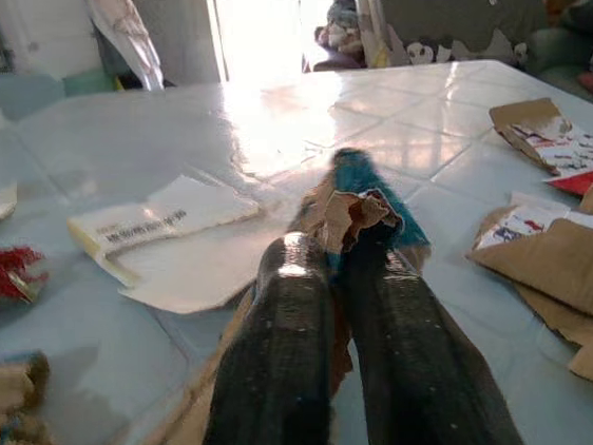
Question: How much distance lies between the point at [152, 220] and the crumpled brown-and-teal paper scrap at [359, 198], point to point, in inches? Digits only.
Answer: 9.6

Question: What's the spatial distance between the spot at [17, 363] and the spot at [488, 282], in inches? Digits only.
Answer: 8.9

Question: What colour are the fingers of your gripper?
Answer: They are black.

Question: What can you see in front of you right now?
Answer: My dark gripper is at a torn brown and teal scrap on a shiny, pale tiled surface, with other torn pieces of card and paper scattered around and a bright opening in the background.

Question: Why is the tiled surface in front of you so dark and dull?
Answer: It isn't dark and dull; the tiled surface is pale and shiny, with bright light reflecting off it.

